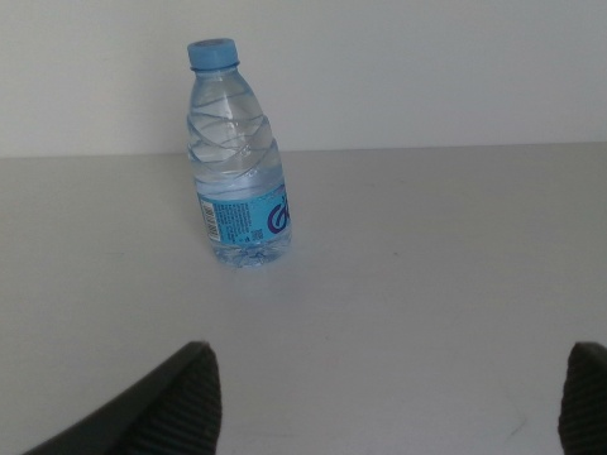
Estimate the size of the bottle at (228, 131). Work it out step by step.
Actual size ≈ 16.7 cm
Endpoints: (207, 41), (259, 265)
Size in pixels = √((259 − 207)² + (265 − 41)²) = 230 px
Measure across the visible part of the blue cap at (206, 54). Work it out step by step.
Actual size ≈ 2.9 cm
Endpoints: (190, 57), (235, 51)
Size in pixels = √((235 − 190)² + (57 − 51)²) = 45 px
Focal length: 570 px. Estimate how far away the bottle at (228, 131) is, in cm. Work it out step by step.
Depth = focal length × actual size ÷ size in pixels = 570 × 16.7 ÷ 230 = 41.4 cm
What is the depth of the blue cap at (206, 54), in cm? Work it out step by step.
Depth = focal length × actual size ÷ size in pixels = 570 × 2.9 ÷ 45 = 36.7 cm
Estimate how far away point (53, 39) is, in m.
0.61
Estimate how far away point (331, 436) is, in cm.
29.6
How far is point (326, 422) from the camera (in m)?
0.30
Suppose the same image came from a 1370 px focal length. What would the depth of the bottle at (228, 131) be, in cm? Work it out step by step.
Depth = focal length × actual size ÷ size in pixels = 1370 × 16.7 ÷ 230 = 99.5 cm
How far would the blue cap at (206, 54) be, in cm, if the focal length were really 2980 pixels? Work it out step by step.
Depth = focal length × actual size ÷ size in pixels = 2980 × 2.9 ÷ 45 = 192.0 cm
